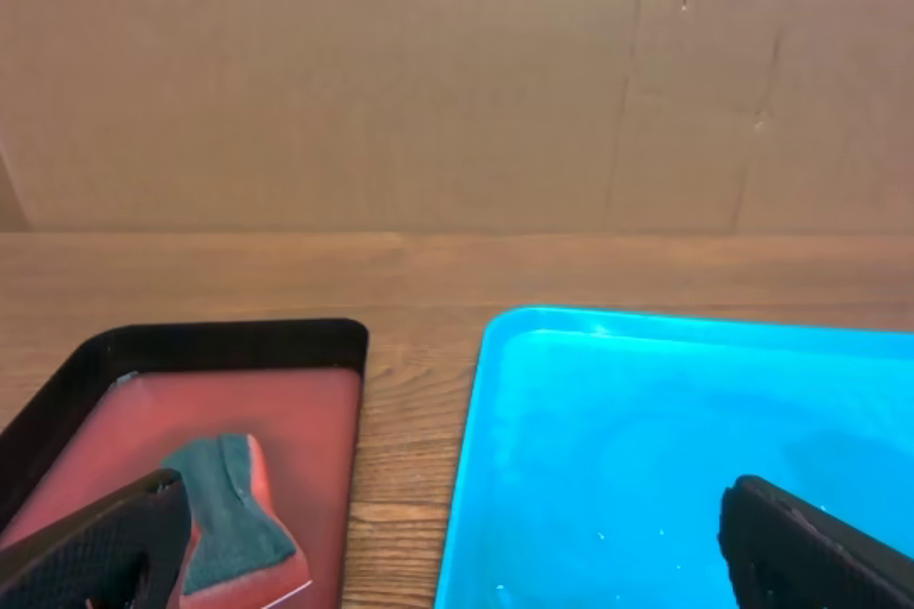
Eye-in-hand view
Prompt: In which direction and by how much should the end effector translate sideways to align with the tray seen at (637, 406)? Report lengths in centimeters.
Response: 11.6 right

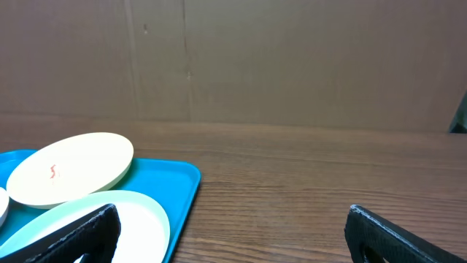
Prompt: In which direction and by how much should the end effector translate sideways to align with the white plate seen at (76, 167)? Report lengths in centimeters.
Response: 28.0 left

